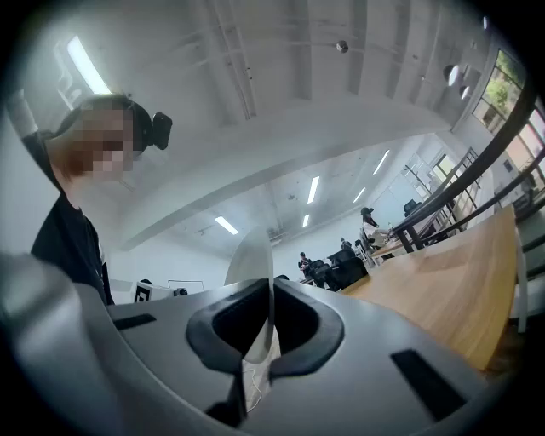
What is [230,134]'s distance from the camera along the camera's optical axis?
1837 millimetres

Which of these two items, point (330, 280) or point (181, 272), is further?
point (181, 272)

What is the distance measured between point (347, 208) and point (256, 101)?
6.515m

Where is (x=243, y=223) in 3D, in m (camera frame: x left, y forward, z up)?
(1.020, 4.634, -0.227)

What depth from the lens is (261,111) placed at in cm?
196.2

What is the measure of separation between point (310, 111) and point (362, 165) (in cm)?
417.2

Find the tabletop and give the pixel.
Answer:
(451, 290)

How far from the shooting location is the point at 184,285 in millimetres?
2570

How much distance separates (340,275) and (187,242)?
4110mm

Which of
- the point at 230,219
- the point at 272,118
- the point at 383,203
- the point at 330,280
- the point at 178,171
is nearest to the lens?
the point at 330,280

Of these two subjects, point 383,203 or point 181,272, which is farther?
point 383,203

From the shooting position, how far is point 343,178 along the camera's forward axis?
190.82 inches

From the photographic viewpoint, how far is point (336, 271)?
1.272m

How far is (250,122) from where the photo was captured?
1903mm

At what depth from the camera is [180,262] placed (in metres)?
3.024

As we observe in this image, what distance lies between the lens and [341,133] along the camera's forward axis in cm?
153.1

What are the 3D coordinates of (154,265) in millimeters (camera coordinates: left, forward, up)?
(2638, 2226, -1087)

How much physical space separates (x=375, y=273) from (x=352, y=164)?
16.038ft
